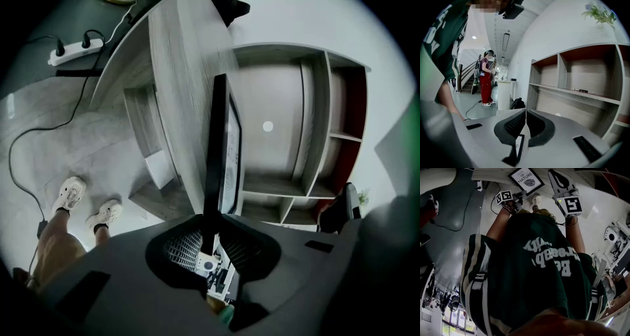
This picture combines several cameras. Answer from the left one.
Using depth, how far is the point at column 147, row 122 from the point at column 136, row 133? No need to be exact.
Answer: 81 mm
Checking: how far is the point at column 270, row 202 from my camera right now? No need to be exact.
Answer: 621 mm
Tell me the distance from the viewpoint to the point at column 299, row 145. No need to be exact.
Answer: 388 mm
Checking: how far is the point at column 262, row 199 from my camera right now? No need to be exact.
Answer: 643 mm
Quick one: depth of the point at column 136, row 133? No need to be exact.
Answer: 371 mm
